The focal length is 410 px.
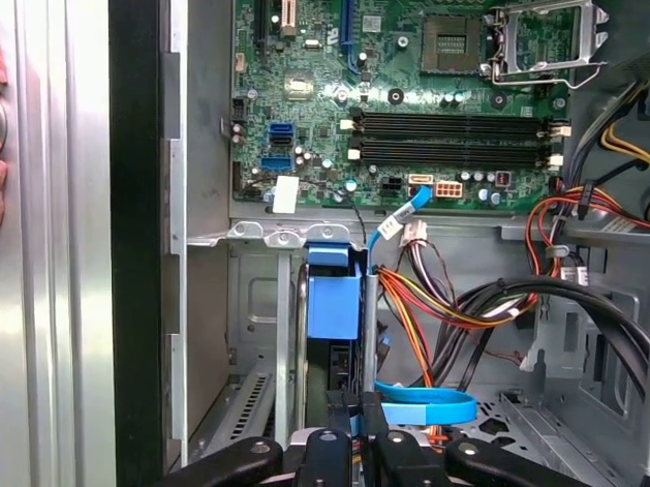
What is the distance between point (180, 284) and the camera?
6.39 inches

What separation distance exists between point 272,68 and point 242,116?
0.042 metres

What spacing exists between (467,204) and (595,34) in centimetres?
13.5

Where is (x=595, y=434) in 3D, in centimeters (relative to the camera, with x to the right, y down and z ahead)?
(17.2, 12.1, 25.3)

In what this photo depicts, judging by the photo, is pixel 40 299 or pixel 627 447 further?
pixel 40 299

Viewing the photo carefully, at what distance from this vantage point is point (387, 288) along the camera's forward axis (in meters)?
0.269

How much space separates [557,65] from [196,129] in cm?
24.3

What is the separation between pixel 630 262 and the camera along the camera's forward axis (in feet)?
0.744

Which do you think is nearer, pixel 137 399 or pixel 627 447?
pixel 137 399

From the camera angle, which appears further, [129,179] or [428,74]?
[428,74]

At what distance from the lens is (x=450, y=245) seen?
0.317 m

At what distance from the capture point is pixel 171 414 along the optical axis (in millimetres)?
165

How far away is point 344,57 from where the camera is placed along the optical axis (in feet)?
0.981

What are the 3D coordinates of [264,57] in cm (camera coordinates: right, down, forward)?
(-4.4, -13.4, 29.6)

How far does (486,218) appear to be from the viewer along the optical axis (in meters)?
0.314

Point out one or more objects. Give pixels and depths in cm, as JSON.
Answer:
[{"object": "disk", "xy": [335, 301], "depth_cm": 17.1}]

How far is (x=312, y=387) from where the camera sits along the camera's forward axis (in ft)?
0.584

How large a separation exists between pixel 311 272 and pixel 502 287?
0.155 m
